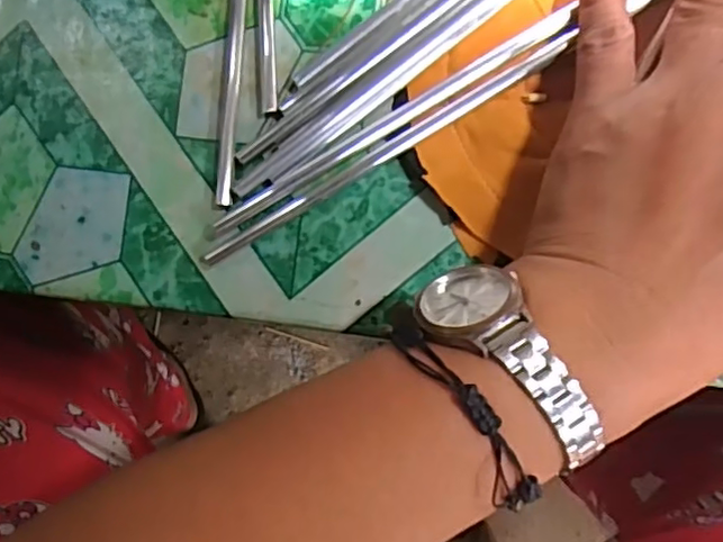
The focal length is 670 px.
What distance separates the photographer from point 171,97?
0.265 meters

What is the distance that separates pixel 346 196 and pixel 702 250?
114 mm

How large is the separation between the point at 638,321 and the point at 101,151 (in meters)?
0.199

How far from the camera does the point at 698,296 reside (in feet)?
0.709

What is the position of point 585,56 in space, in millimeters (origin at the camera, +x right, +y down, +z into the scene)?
(71, -71, 252)

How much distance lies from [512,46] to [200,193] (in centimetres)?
12.7

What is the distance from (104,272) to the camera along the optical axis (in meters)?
0.256

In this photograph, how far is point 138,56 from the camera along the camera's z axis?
10.41 inches

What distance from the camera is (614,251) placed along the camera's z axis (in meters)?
0.224

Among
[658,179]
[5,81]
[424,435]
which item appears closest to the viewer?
[424,435]

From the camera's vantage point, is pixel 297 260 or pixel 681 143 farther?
pixel 297 260

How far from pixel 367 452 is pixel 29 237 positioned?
0.162m

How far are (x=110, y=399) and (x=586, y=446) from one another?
11.34 inches

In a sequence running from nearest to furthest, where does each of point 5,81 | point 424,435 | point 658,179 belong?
point 424,435
point 658,179
point 5,81

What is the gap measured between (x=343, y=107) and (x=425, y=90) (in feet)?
0.101

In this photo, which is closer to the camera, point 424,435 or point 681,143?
point 424,435

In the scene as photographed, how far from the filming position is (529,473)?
0.681ft

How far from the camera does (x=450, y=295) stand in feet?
0.742

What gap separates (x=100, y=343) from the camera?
0.415 m

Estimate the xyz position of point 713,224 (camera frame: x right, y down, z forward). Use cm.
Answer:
(9.7, -1.2, 22.0)

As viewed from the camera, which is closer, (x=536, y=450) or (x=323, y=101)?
(x=536, y=450)

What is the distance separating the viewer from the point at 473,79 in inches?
10.57

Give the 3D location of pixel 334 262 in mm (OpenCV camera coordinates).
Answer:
(-13, -3, 264)
